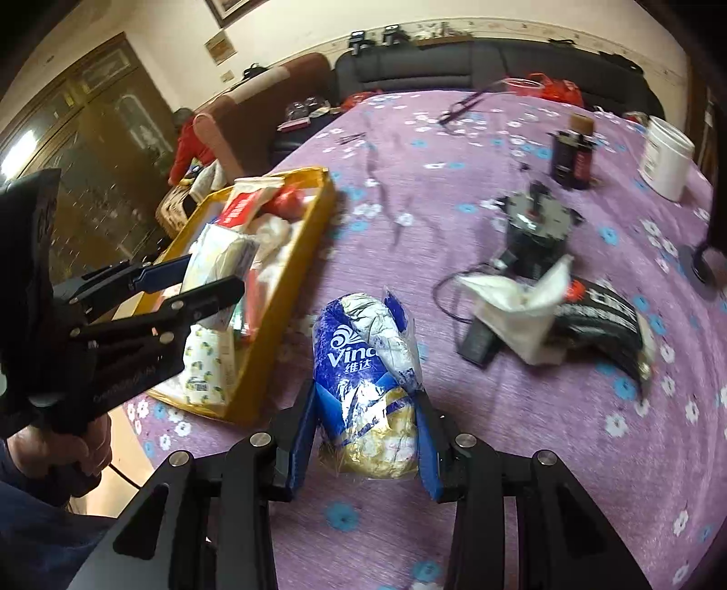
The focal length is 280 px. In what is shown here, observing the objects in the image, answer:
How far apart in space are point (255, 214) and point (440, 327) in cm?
25.1

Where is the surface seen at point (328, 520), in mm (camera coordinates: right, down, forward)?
(-21, 142, 152)

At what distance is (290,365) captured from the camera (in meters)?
0.233

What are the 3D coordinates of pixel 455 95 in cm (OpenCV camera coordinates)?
(22.5, -50.4, 47.2)

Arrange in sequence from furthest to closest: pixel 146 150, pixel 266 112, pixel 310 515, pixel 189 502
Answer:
pixel 146 150 > pixel 266 112 > pixel 310 515 > pixel 189 502

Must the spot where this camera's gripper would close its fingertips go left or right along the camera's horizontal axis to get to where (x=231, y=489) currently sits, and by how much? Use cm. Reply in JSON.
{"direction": "left", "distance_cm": 3.3}

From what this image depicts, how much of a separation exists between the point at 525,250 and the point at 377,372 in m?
0.163

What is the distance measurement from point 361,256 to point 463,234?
104 mm

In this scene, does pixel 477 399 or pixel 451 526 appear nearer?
pixel 451 526

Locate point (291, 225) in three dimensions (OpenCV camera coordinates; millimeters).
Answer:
(-86, -111, 335)

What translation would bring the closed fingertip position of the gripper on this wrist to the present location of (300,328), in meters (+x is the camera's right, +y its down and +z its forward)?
(-0.054, -0.023, 0.122)

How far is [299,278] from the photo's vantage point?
0.269 metres

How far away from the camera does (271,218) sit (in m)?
0.314

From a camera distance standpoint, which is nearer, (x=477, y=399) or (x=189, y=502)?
(x=189, y=502)

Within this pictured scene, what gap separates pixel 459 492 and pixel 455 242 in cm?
22.9

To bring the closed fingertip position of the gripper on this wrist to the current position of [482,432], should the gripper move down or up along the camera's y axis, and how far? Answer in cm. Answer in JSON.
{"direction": "down", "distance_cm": 4.3}

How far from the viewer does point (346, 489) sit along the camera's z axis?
0.164 meters

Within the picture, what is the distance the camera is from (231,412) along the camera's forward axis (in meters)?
0.181

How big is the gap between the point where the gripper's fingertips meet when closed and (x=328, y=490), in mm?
97

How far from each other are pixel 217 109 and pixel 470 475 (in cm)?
147.1

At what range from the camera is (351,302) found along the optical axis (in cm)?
13.0

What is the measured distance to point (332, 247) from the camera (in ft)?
0.971

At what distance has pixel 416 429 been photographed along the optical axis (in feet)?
0.304

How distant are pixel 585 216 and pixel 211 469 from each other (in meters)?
0.359

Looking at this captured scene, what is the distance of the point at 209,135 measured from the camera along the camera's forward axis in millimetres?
1010

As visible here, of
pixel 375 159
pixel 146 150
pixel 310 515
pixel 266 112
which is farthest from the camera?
pixel 146 150

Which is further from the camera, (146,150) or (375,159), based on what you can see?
(146,150)
